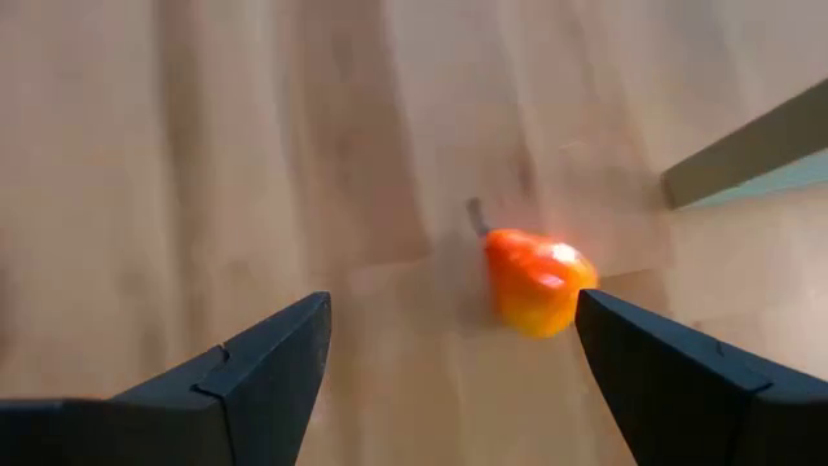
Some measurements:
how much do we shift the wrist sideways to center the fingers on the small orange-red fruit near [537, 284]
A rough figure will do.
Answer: 2 cm to the right
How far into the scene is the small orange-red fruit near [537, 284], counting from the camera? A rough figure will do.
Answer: 12 cm
